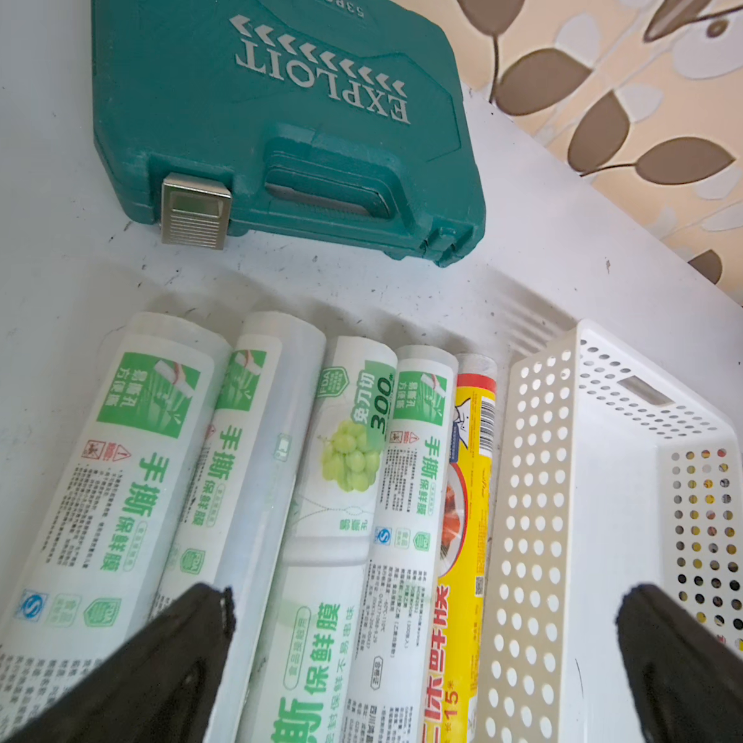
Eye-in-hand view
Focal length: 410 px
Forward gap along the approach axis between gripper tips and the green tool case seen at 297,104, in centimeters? 23.1 cm.
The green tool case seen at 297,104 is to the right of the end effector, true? No.
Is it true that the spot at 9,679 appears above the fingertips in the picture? No.
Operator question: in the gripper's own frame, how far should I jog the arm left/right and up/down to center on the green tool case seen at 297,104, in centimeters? 7.8 cm to the left, then 10.9 cm up.
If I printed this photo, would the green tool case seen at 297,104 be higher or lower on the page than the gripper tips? Higher.
